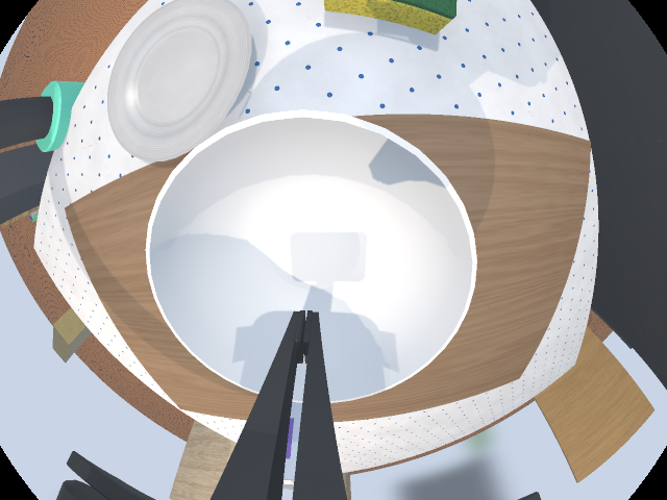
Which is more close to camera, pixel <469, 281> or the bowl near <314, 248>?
Pixel <469, 281>
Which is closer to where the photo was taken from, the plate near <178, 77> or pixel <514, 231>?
The plate near <178, 77>
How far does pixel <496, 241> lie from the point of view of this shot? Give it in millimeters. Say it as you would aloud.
One hundred ninety-four millimetres
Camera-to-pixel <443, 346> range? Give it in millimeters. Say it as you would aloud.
One hundred thirty-four millimetres
